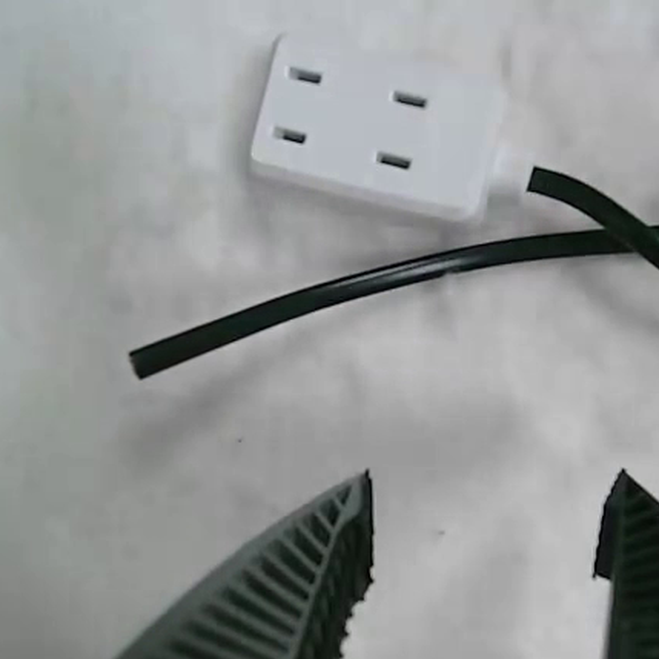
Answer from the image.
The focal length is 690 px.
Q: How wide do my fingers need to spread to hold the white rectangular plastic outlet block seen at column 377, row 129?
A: 2.8 centimeters
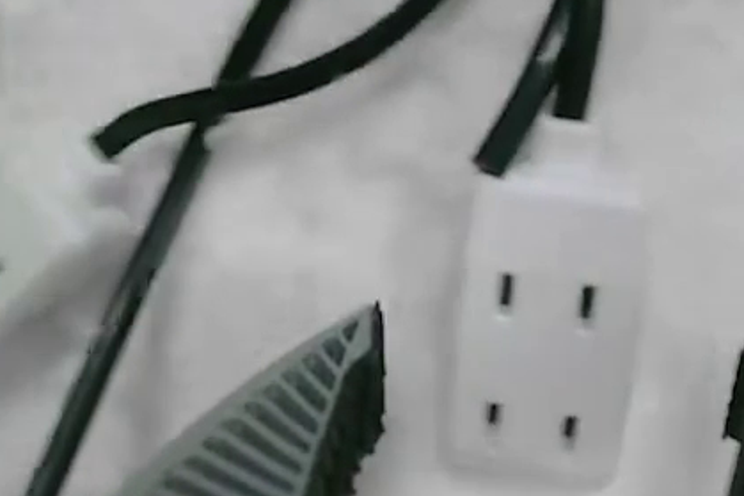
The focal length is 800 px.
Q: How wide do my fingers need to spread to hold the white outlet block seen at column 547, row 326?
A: 2.8 centimeters
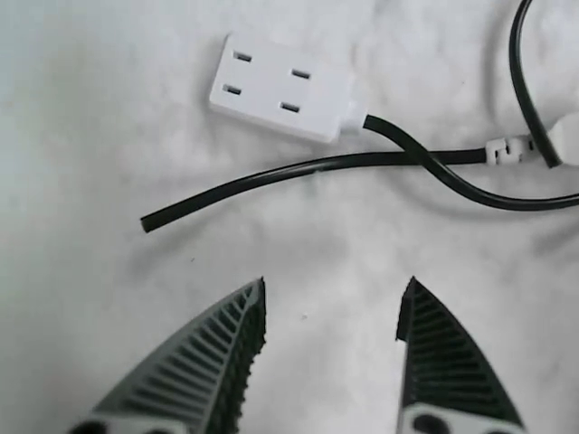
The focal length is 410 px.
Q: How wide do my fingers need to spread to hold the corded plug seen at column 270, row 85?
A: 2.6 centimeters
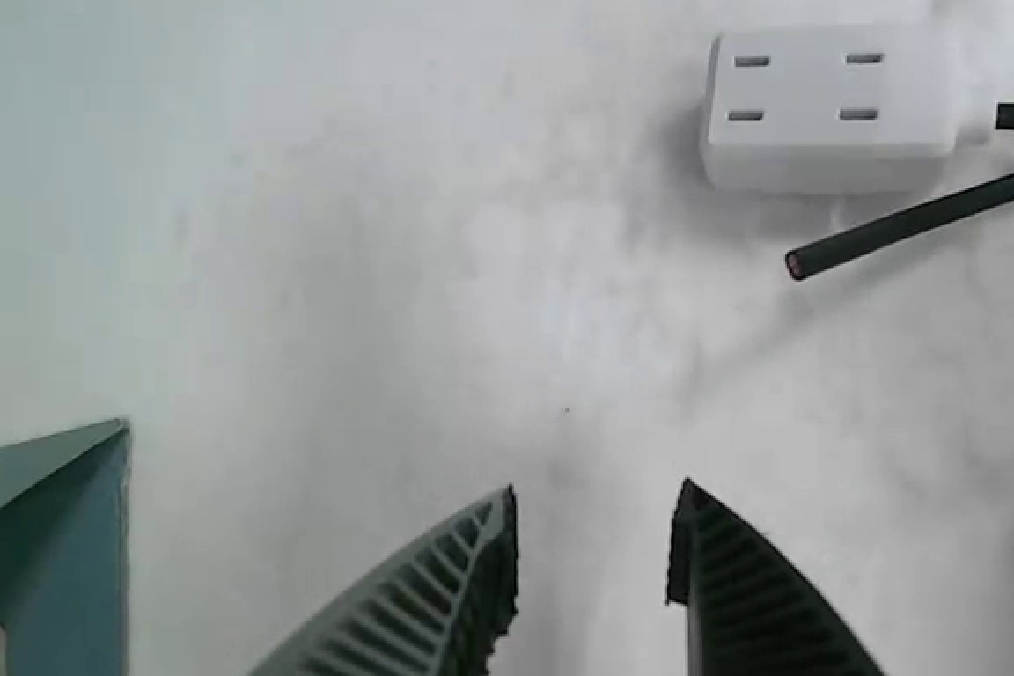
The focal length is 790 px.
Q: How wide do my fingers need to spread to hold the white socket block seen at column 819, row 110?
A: 3.2 centimeters
